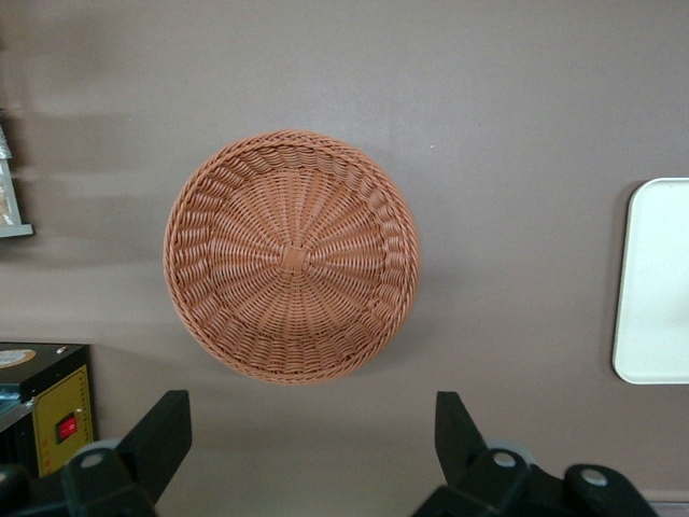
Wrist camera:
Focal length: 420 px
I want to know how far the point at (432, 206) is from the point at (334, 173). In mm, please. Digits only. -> 128
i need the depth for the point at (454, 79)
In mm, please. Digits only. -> 493
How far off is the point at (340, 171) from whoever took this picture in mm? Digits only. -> 486
